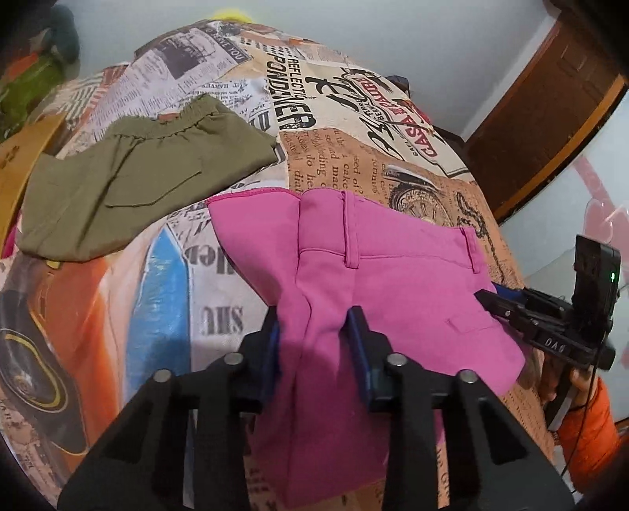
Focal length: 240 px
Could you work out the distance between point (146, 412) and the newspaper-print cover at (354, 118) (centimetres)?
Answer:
That's roughly 35.9 cm.
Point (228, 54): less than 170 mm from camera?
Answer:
no
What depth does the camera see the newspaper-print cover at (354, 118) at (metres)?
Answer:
0.297 m.
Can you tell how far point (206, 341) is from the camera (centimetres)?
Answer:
The depth is 10.4 cm.
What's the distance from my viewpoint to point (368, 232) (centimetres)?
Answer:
It's 15.0 cm away.
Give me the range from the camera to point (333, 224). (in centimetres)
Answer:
Roughly 14.0 cm.
